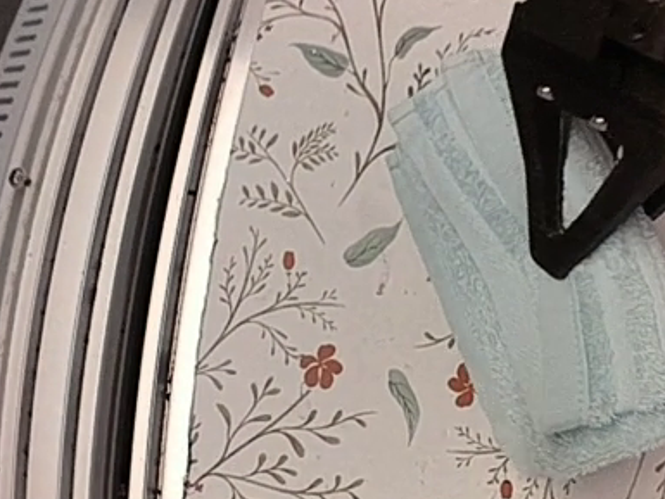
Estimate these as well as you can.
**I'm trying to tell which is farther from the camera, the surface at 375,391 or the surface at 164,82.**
the surface at 164,82

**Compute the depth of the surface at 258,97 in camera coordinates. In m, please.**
around 0.285 m

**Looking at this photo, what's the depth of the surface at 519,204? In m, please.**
around 0.196 m

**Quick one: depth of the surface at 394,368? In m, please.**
around 0.243 m

